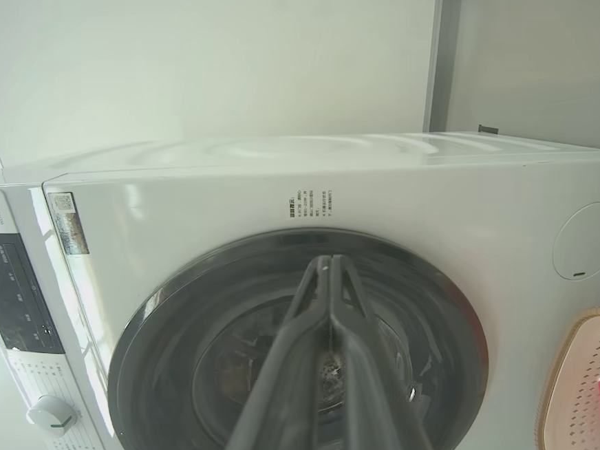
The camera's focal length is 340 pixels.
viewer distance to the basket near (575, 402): 15.7 inches
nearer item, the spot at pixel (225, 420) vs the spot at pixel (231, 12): the spot at pixel (225, 420)
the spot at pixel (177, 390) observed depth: 17.4 inches
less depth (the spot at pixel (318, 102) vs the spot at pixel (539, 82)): the spot at pixel (539, 82)
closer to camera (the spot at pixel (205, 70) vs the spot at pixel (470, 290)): the spot at pixel (470, 290)
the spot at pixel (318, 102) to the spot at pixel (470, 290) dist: 26.9 inches
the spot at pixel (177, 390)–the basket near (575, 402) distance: 21.3 inches
